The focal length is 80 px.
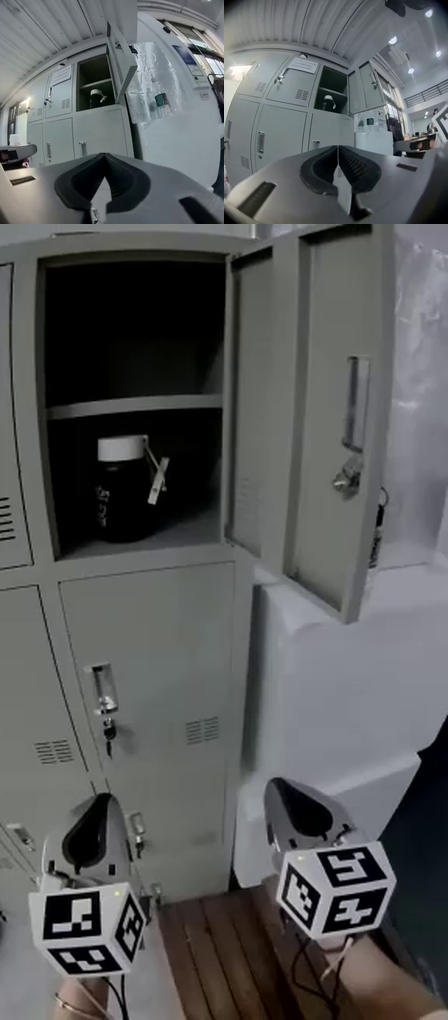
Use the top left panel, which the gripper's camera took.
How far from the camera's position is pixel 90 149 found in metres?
0.37

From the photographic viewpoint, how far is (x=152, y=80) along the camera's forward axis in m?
0.49

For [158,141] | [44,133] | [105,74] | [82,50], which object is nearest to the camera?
[158,141]

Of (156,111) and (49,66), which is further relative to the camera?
(49,66)

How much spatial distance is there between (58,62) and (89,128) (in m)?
1.70

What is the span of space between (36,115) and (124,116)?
0.71m

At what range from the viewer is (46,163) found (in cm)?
38.4

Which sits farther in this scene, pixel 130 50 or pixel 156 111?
pixel 156 111

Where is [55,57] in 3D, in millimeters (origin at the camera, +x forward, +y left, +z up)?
(1171, 1103, 1118)

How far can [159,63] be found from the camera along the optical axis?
0.51m

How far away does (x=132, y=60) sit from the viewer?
0.620 ft

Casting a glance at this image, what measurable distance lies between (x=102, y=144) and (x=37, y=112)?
0.62 metres

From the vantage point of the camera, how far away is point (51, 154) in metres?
0.40

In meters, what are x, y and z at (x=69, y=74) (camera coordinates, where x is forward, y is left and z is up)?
(0.522, 0.319, 0.295)

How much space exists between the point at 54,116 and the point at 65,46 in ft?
5.19

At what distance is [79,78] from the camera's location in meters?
0.53

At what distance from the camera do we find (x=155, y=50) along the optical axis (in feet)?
1.78

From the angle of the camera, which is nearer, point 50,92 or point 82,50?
point 50,92

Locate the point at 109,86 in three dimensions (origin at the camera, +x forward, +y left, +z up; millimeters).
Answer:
(559, 19, 188)

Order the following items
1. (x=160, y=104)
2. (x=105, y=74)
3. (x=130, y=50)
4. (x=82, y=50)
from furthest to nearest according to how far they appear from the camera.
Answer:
1. (x=82, y=50)
2. (x=105, y=74)
3. (x=160, y=104)
4. (x=130, y=50)

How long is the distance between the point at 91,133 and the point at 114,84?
30.0 centimetres

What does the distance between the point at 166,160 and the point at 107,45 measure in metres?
0.73

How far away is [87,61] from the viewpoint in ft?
1.82
